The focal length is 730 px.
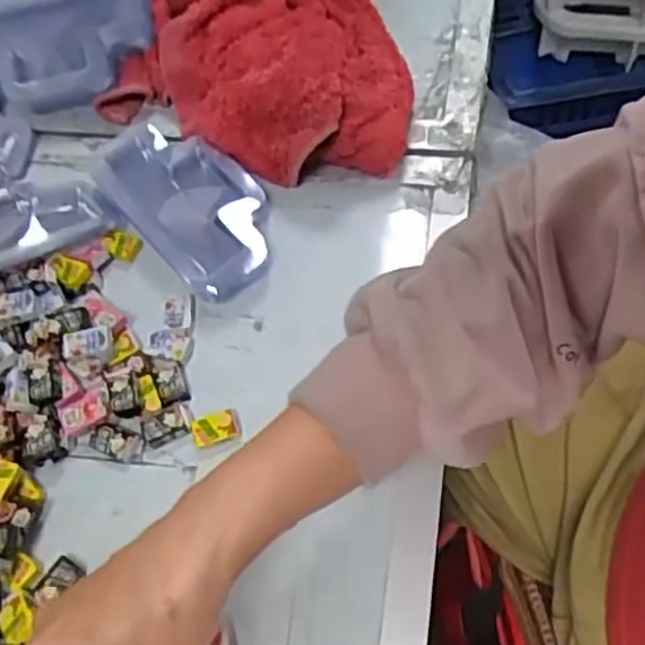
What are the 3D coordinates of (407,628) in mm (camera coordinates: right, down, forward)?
(45, 163, 373)

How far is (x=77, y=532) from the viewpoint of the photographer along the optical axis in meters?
0.417

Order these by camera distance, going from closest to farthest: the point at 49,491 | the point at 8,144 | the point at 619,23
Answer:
the point at 49,491
the point at 8,144
the point at 619,23

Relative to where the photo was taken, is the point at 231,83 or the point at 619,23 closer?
the point at 231,83

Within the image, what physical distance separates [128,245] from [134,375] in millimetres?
100

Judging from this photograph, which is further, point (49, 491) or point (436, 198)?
point (436, 198)

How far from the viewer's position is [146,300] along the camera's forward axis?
490mm

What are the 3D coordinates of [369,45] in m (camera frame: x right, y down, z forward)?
(0.035, -0.190, 0.534)

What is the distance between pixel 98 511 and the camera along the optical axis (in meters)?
0.423

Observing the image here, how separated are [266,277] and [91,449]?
149mm

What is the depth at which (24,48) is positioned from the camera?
57.7cm

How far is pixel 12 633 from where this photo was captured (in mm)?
386

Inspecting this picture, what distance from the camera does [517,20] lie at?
891 millimetres

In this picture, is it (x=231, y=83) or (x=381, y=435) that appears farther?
(x=231, y=83)

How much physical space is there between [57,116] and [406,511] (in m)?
0.386

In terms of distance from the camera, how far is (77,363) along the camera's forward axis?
0.454 meters

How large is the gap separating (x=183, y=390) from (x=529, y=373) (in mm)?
221

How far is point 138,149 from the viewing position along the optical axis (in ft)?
1.732

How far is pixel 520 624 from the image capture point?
1.682ft

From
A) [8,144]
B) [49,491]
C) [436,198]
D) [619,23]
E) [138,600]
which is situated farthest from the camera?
[619,23]

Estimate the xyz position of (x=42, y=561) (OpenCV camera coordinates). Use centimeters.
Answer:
(-15.3, 13.3, 41.1)

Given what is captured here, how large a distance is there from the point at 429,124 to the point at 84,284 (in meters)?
0.256

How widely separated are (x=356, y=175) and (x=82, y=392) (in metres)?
0.226
